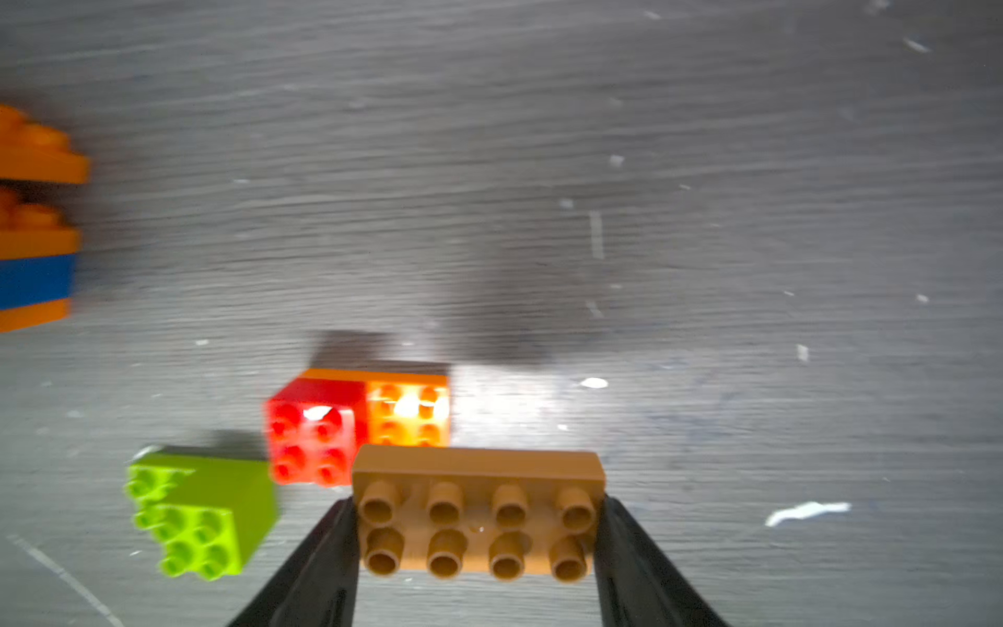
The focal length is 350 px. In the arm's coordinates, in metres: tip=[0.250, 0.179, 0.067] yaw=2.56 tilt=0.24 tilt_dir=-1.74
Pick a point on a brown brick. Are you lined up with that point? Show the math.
Brown brick: pixel (478, 473)
Spot straight below the gripper: (489, 515)
Offset right in the picture ≈ -0.002 m
Offset up in the picture ≈ 0.017 m
Picture right, in the arm's axes = (cos(yaw), sin(yaw)) = (cos(2.56), sin(2.56)) = (-0.836, 0.549)
Picture up, in the arm's axes = (-sin(yaw), cos(yaw)) = (-0.549, -0.836)
Move = offset right × picture right + offset up × picture up = -0.002 × (-0.836, 0.549) + 0.017 × (-0.549, -0.836) = (-0.008, -0.015) m
Goal = tip + move = (0.250, 0.179) + (-0.008, -0.015) = (0.242, 0.164) m
Length of the move = √((-0.008)² + (-0.015)²) = 0.017 m
Lined up (within 0.02 m)? 0.017 < 0.02, so yes
